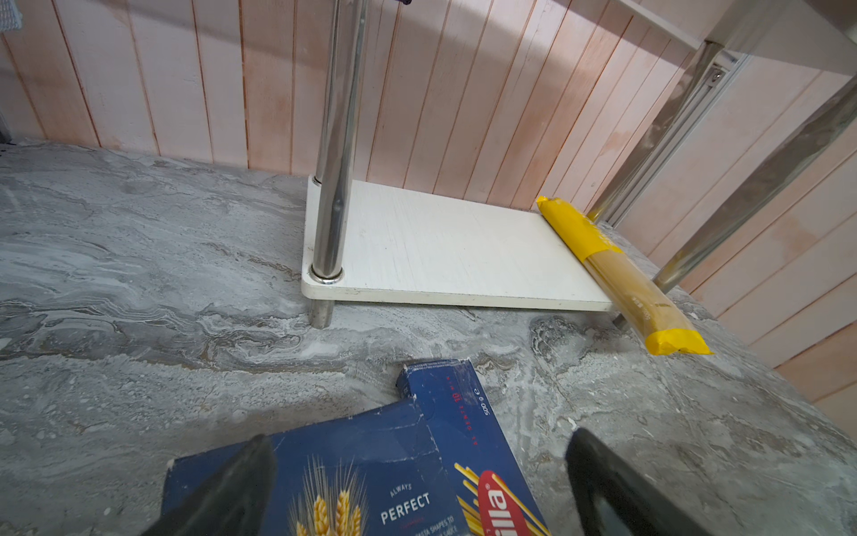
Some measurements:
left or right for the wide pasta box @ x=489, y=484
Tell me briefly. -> My answer: right.
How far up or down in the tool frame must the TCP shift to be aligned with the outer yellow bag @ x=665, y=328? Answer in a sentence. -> It's 114 millimeters down.
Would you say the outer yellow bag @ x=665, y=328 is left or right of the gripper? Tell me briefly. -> The outer yellow bag @ x=665, y=328? right.
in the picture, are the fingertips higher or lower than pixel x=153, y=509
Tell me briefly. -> In the picture, the fingertips appear higher than pixel x=153, y=509.
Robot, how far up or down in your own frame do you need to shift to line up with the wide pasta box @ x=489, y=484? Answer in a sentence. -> Shift 131 millimeters down to line up.
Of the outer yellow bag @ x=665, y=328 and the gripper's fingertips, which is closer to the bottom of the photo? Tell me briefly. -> The gripper's fingertips are nearer the bottom of the photo than the outer yellow bag @ x=665, y=328.
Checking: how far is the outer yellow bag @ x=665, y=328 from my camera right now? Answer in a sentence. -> I'd estimate 342 millimeters.
